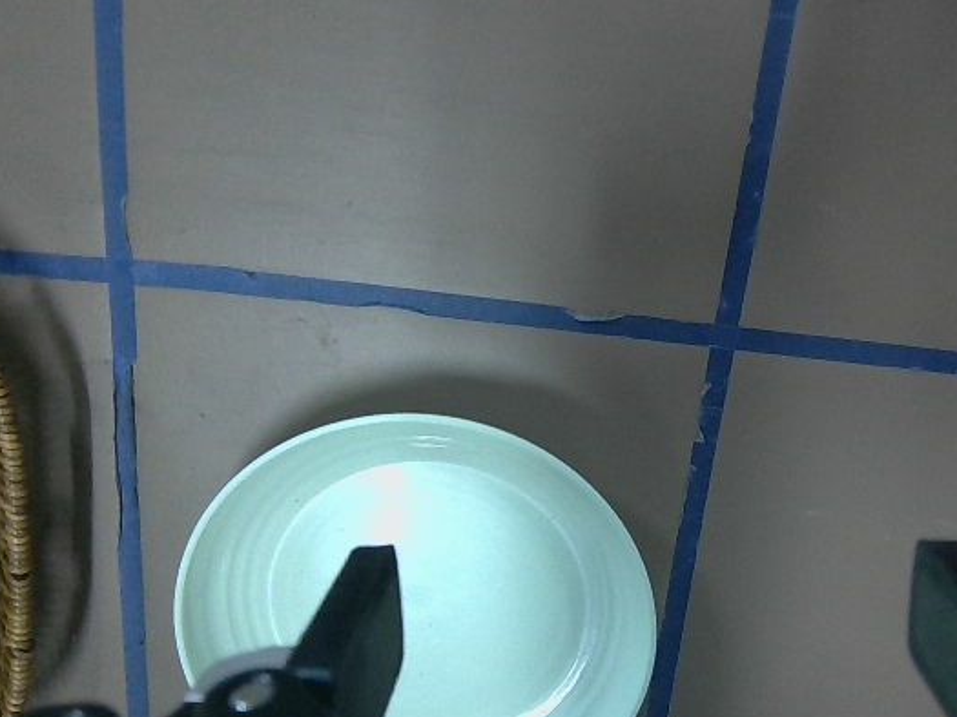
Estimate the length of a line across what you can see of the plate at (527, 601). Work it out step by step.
True size ≈ 19.0 cm
Edge pixels: (217, 494), (641, 697)
Size in the image = sqrt((641 - 217)^2 + (697 - 494)^2) = 470 px
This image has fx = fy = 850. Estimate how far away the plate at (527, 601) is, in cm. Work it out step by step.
Distance = focal length * true size / size in the image = 850 * 19.0 / 470 = 34.4 cm
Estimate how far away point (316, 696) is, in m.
0.11
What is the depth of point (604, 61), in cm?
30.9
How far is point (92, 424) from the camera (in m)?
0.35
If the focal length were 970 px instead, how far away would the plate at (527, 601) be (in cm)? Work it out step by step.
Distance = focal length * true size / size in the image = 970 * 19.0 / 470 = 39.2 cm
